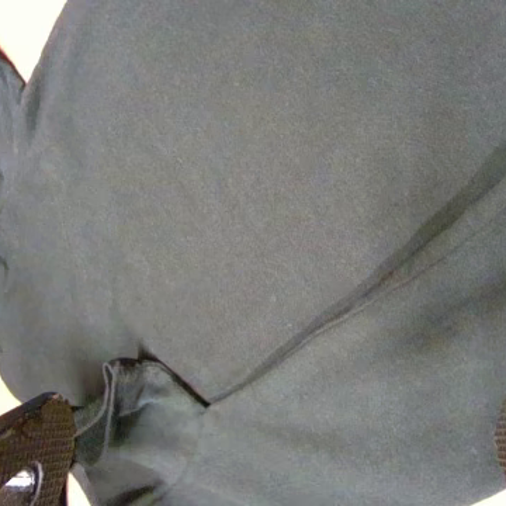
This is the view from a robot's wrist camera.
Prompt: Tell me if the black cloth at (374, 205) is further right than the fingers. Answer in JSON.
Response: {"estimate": true}

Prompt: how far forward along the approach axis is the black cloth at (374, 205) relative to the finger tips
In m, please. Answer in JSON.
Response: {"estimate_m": 0.132}

